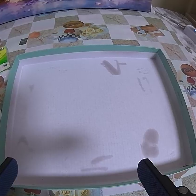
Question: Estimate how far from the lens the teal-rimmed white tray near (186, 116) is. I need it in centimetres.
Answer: Depth: 21.2 centimeters.

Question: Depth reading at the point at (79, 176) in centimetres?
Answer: Looks like 17.7 centimeters.

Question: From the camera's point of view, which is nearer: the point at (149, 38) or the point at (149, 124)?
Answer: It's the point at (149, 124).

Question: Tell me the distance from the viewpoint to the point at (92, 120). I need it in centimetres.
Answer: It's 21.8 centimeters away.

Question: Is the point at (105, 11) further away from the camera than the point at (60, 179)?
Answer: yes

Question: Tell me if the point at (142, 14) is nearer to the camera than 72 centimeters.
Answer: yes

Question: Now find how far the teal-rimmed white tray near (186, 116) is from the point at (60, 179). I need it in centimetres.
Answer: About 22.3 centimeters.

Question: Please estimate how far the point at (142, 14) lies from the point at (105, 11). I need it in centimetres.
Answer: Somewhere around 12.6 centimeters.

